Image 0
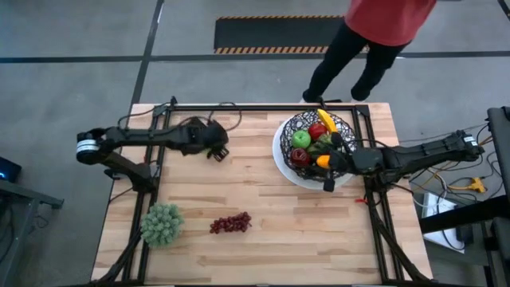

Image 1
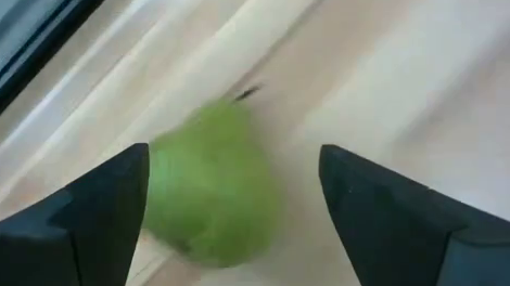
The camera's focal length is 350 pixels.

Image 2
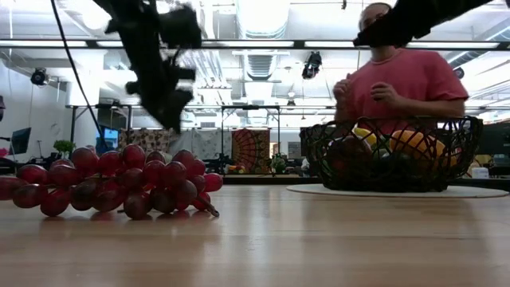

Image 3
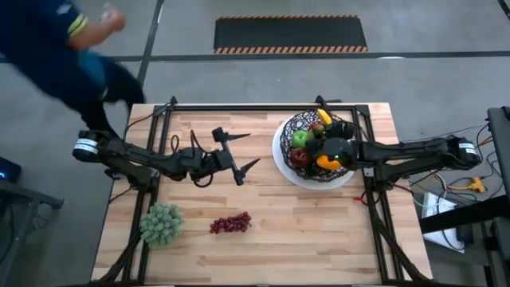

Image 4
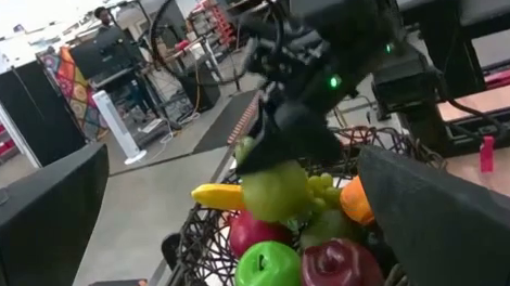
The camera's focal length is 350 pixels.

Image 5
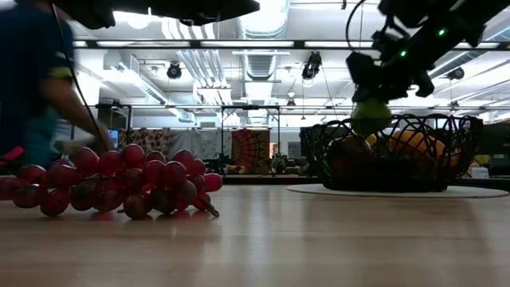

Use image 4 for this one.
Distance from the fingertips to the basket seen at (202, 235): 15.8 inches.
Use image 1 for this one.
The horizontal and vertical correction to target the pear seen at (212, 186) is 0.2 inches left and 1.8 inches down.
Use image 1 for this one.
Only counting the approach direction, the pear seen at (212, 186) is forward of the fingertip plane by 2.0 inches.
